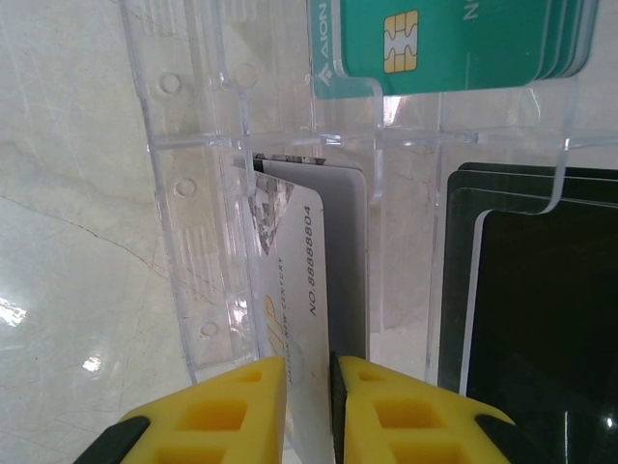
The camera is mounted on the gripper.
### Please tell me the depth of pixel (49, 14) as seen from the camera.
11.6 centimeters

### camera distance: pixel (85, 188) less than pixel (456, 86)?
No

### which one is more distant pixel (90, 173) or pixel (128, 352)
Pixel (128, 352)

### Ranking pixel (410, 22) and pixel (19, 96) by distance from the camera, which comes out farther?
Pixel (19, 96)

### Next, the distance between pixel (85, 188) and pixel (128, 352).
6.9 centimeters

